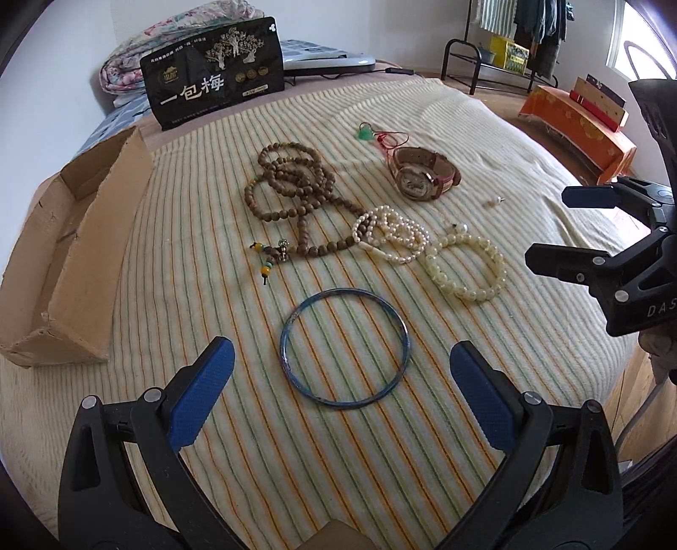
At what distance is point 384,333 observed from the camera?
0.142 m

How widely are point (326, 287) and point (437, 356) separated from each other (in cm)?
7.7

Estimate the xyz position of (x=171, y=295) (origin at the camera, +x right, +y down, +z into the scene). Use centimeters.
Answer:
(-11.6, 2.0, 15.2)

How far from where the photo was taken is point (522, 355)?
12.7 cm

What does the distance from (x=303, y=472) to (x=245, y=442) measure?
1.30 inches

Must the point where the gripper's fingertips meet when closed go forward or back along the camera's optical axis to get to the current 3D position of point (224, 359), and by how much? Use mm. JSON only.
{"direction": "back", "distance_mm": 34}

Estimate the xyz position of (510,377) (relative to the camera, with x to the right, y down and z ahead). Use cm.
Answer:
(10.1, 6.5, 12.0)

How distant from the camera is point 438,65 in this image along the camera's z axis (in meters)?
1.600

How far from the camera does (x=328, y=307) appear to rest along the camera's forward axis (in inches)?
5.91

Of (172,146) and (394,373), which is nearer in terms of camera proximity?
(394,373)

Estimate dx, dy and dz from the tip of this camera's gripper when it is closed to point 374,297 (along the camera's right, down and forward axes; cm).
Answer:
(2.1, -1.7, 2.2)

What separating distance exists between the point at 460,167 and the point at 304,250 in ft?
0.602

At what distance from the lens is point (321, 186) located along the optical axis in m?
0.201

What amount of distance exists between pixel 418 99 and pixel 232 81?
303mm

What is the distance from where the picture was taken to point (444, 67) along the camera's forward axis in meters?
1.420

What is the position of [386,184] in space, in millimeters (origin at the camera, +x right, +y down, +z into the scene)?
(40, -70, 213)

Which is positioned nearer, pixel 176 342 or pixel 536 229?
pixel 176 342

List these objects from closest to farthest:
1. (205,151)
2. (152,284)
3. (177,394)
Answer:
(177,394), (152,284), (205,151)

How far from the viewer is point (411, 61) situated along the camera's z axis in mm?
1527

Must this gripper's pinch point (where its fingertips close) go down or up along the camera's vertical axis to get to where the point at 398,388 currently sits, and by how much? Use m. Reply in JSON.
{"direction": "down", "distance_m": 0.029}

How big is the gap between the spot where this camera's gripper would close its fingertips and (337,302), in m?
0.026

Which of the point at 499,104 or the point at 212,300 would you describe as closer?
the point at 212,300

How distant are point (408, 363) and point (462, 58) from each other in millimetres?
2082

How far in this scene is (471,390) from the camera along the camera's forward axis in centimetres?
8.1

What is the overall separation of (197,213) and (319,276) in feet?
0.407

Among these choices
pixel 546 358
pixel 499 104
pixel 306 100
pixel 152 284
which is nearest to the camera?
pixel 546 358

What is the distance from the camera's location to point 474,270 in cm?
16.3
